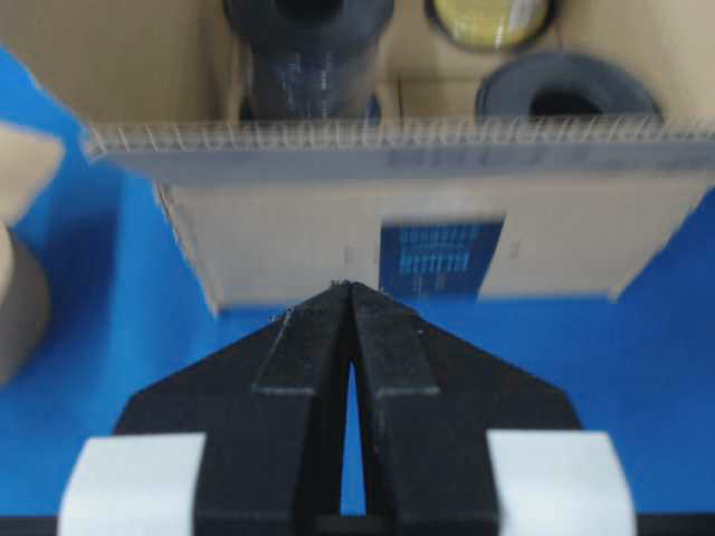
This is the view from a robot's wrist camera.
How much greater is the camera distance to pixel column 645, row 400 than to pixel column 387, row 199? Roughly is fine. Reply in plain English.
=> Depth difference is 6cm.
Locate a dark blue printed label and estimate the distance from the camera (centimeters).
=> column 444, row 257, 32cm
